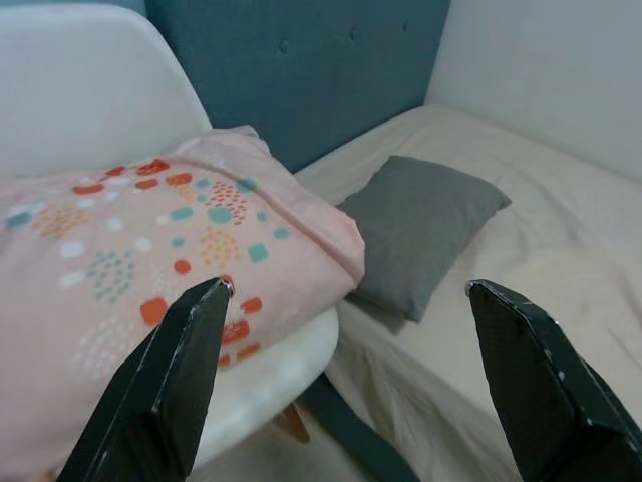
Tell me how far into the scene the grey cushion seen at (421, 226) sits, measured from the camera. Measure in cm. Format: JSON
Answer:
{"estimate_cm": 70.4}
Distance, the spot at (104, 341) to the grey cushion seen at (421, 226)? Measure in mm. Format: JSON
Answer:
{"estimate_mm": 506}
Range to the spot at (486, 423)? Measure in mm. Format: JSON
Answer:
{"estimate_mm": 539}
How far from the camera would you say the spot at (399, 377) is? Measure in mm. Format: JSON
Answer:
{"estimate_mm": 618}
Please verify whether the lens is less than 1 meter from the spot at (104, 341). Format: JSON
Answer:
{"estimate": true}
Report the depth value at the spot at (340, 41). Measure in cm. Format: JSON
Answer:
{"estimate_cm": 89.0}
